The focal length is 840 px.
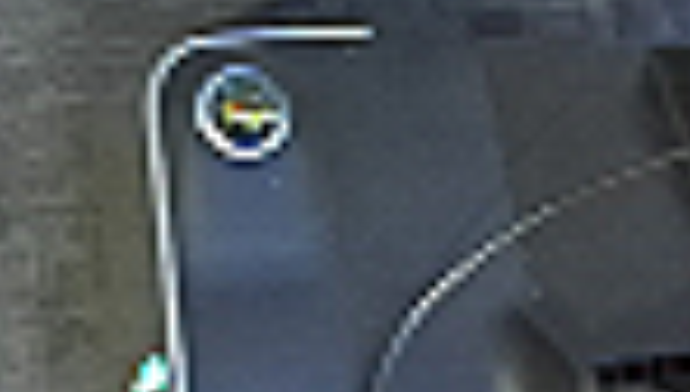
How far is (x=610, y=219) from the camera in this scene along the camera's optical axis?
60.2 centimetres

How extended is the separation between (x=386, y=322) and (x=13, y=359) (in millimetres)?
360

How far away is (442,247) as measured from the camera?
20.33 inches

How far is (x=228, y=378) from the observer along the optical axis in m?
0.449

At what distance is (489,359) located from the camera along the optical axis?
502mm

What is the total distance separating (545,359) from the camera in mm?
496

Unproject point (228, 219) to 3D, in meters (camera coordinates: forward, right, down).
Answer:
(0.474, -0.067, 0.014)

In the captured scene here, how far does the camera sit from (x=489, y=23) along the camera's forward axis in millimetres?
900

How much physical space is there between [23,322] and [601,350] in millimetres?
457

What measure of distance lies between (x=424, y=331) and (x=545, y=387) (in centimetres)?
7.6

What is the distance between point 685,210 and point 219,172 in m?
0.353

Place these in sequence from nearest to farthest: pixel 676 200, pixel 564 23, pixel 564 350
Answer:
pixel 564 350, pixel 676 200, pixel 564 23

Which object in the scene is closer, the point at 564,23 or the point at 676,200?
the point at 676,200

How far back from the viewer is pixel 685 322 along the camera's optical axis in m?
0.589

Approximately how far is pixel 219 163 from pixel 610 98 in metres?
0.325

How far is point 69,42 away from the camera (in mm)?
738

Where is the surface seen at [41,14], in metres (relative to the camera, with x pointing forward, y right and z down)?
(0.732, -0.269, -0.161)

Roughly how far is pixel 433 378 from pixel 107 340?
33.8cm

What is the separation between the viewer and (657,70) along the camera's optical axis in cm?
67.2

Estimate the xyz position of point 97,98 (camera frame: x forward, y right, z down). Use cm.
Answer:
(73.9, -22.1, -8.7)

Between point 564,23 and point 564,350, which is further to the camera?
point 564,23

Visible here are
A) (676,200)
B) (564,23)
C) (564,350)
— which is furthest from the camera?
(564,23)
